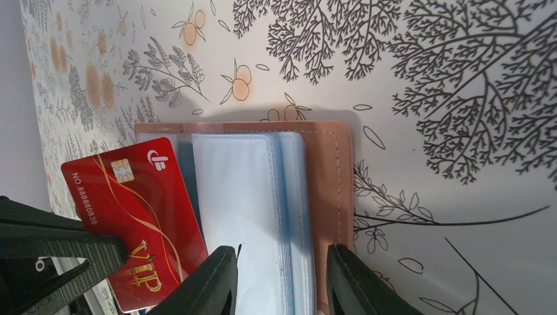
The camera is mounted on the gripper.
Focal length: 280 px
Less than 2 inches between the lens and the point at (330, 188)? Reply YES or NO.

NO

Pick the nearer of the point at (104, 37) and the point at (414, 134).

the point at (414, 134)

Is the point at (282, 161) more remote from the camera than the point at (222, 221)? Reply YES or NO.

NO

depth from camera for the point at (375, 293)

approx. 2.4 inches

camera to the point at (450, 161) distance pls

approx. 2.8 inches

So how far is the point at (375, 293) from the point at (330, 188)?

approx. 1.5 inches

